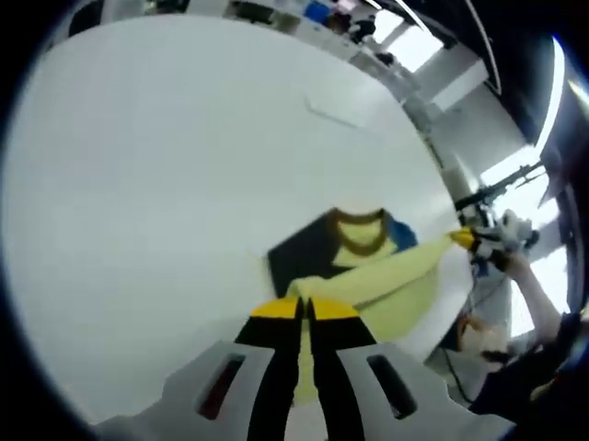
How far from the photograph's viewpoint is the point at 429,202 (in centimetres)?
51.4

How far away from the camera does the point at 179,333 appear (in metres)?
0.128

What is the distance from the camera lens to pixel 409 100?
2548 mm

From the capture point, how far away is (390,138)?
53.8 centimetres

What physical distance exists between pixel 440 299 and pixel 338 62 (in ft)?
3.144

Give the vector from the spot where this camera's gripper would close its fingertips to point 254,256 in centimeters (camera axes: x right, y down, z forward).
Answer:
(-4.8, -0.7, 7.4)

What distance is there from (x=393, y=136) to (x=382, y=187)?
298 mm

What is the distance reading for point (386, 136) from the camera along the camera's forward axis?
0.525 m

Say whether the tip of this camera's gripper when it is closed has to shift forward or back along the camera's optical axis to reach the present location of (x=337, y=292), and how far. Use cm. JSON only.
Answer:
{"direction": "forward", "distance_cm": 1.9}

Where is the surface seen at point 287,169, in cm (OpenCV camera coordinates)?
(-2.1, -6.4, 26.8)

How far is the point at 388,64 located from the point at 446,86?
172.1cm

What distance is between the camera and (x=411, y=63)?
309.1cm

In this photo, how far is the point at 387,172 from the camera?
42.5 cm

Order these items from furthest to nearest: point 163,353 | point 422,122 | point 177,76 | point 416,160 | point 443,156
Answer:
point 443,156 > point 422,122 > point 416,160 > point 177,76 > point 163,353

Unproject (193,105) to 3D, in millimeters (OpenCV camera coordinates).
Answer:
(-163, -165, 225)

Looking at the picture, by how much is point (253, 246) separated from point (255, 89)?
29.1 cm

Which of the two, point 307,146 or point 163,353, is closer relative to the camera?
point 163,353

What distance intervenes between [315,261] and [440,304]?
393 mm

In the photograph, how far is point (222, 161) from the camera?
0.220 metres

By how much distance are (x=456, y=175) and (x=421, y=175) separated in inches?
70.85

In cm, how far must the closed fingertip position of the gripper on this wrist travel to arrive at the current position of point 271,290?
7.7

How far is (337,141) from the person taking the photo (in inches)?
14.22

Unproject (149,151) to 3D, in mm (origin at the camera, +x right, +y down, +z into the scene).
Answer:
(-183, -77, 171)

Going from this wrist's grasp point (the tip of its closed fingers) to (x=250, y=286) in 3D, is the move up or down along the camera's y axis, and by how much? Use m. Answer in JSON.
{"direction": "down", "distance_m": 0.021}

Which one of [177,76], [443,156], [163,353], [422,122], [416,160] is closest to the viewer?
[163,353]

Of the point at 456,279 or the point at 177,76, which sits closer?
the point at 177,76
